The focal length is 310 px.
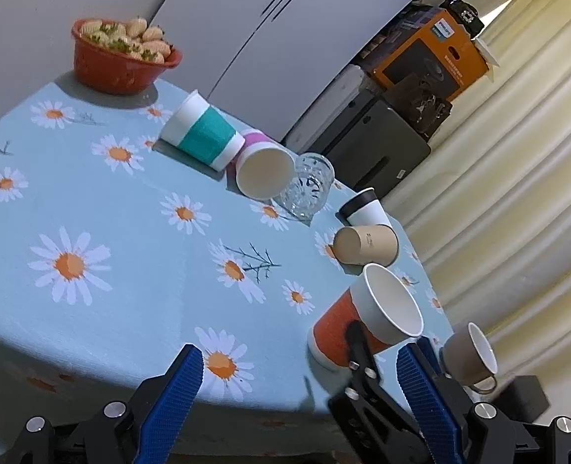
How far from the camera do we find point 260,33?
133.7 cm

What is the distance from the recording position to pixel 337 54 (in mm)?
1450

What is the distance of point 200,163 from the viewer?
37.6cm

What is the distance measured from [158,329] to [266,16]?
1591 millimetres

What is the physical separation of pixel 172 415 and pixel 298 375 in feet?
0.599

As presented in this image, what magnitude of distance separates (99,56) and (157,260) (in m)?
0.286

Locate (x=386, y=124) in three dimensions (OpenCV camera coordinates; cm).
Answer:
(43.0, -47.9, 123.6)

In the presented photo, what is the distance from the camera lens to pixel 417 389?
0.288 feet

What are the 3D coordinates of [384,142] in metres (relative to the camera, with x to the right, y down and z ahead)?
(0.435, -0.411, 1.291)

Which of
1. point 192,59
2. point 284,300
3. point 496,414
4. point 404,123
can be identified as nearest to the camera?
point 496,414

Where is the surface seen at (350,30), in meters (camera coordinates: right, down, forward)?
(0.319, -1.086, 1.355)

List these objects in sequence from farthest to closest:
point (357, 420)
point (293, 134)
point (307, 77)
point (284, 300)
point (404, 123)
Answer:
1. point (293, 134)
2. point (307, 77)
3. point (404, 123)
4. point (284, 300)
5. point (357, 420)

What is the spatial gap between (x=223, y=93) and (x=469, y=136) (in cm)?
126.6

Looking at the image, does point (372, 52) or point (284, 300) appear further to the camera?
point (372, 52)

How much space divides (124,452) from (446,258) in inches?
49.30

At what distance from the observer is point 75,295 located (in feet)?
0.553

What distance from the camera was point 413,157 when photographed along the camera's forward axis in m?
1.343

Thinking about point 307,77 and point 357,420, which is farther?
point 307,77

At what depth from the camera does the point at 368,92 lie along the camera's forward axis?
131.7 cm

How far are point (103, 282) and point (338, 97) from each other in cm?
157.1

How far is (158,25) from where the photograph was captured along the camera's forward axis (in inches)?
47.58

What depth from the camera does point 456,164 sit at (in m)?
1.217

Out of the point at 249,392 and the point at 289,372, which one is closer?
the point at 249,392
